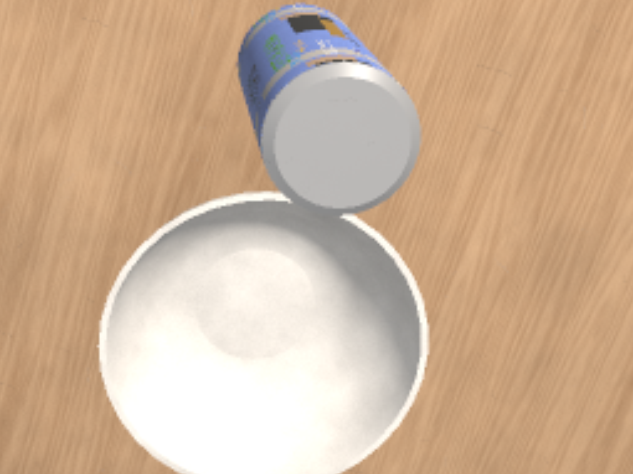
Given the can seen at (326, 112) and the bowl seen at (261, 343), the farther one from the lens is the bowl.
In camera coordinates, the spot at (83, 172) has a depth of 49.9 cm.
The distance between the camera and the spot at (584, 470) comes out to 58.7 cm.
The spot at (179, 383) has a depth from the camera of 52.5 cm.
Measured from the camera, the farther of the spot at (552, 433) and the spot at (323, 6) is the spot at (552, 433).
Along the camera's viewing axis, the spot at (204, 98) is 49.4 cm out.
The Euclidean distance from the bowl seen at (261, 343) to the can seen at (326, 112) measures 19.6 cm.
